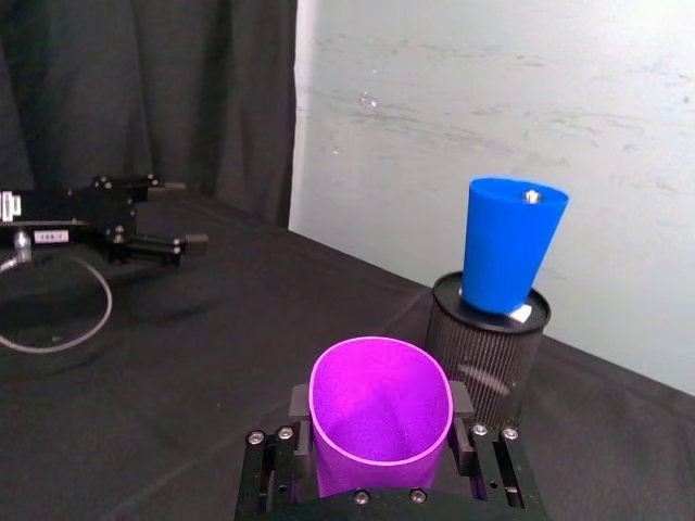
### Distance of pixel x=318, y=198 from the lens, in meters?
1.019 meters

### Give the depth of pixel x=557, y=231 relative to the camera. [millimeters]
707 millimeters

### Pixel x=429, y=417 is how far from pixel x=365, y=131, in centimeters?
79.7 centimeters

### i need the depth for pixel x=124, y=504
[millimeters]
242 millimeters

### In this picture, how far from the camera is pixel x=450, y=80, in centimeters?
74.9 centimeters

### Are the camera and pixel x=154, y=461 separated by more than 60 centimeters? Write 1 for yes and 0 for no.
0

